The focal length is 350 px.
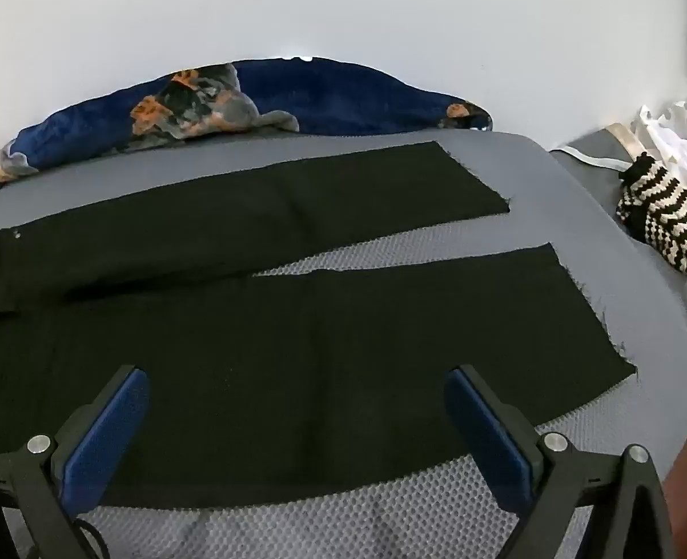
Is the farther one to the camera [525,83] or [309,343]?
[525,83]

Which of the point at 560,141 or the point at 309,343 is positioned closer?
the point at 309,343

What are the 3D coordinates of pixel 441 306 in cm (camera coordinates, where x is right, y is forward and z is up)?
(8.2, 28.6, -2.3)

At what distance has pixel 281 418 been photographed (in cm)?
20.8

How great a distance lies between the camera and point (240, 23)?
18.02 inches

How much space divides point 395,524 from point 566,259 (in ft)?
1.122

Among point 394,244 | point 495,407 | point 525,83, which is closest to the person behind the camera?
point 495,407

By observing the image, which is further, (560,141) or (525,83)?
(560,141)

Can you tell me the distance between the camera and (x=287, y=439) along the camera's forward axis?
19.9 cm

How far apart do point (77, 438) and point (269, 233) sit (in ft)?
0.935

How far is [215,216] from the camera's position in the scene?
354mm

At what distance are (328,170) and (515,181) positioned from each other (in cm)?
28.3

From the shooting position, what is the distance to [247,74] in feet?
1.547

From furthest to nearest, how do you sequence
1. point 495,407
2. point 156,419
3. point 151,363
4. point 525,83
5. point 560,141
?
1. point 560,141
2. point 525,83
3. point 151,363
4. point 156,419
5. point 495,407

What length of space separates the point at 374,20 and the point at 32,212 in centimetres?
65.7

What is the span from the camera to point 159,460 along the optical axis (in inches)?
7.07

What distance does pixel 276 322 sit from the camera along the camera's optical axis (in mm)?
261

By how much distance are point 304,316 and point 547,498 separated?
0.224m

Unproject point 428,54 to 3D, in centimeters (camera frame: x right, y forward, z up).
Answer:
(17.0, 54.3, 40.8)

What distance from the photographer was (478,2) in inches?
18.64

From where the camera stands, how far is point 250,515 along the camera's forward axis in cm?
17.1

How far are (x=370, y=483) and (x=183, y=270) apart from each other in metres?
0.230

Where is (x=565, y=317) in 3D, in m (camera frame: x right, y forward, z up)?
(0.216, 0.291, -0.038)
